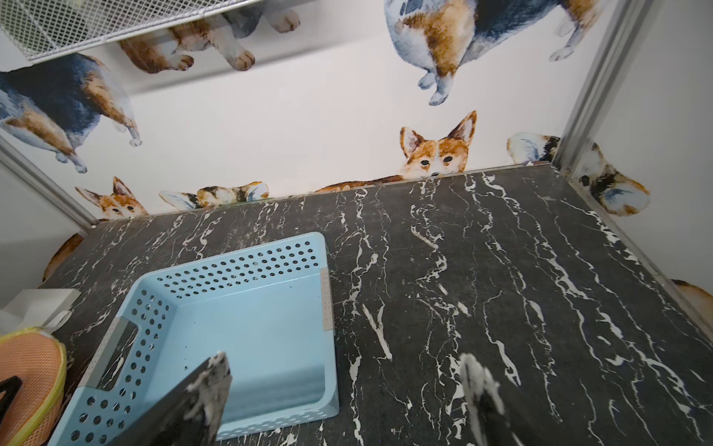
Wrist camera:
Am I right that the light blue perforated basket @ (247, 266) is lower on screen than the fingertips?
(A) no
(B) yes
(A) no
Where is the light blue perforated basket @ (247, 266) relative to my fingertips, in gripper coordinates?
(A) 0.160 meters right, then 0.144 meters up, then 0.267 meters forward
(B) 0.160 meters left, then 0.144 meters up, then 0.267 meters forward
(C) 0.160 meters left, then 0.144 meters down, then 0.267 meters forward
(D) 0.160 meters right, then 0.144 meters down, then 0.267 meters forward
(C) 0.160 meters left, then 0.144 meters down, then 0.267 meters forward
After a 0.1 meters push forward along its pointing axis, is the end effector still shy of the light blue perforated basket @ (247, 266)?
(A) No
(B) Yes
(B) Yes
